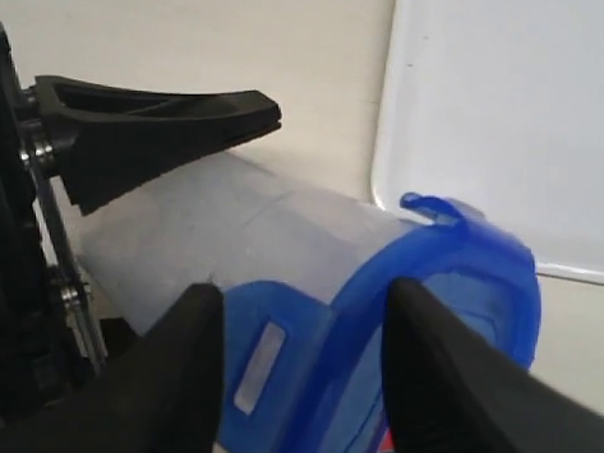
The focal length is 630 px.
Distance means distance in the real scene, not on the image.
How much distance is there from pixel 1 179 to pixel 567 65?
253mm

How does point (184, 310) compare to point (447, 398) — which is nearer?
point (447, 398)

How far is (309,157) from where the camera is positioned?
292 mm

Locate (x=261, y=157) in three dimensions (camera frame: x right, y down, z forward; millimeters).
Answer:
(-19, -32, 291)

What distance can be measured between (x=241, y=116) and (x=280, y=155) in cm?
8.5

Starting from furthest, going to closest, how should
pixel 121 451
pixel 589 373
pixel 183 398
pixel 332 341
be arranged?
pixel 589 373
pixel 332 341
pixel 183 398
pixel 121 451

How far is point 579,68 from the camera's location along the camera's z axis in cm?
29.7

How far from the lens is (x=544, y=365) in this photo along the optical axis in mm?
286

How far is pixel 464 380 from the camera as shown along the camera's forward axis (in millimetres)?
82

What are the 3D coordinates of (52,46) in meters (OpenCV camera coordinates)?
(-0.119, -0.086, 0.294)

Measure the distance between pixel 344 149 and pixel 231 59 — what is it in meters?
0.07

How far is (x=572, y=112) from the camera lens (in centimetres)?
29.6

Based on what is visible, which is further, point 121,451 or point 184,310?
point 184,310

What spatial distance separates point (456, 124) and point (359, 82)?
49 mm

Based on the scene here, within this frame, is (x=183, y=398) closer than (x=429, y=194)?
Yes

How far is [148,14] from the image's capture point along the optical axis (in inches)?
11.67

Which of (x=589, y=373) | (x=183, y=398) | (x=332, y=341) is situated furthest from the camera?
(x=589, y=373)

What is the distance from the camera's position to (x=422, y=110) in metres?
0.29

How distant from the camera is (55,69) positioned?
29.4cm

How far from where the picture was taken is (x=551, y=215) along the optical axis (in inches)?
11.49

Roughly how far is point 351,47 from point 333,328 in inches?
8.02

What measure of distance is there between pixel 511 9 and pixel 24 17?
0.765 feet

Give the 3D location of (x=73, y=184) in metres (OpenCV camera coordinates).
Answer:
(-0.062, -0.011, 0.168)
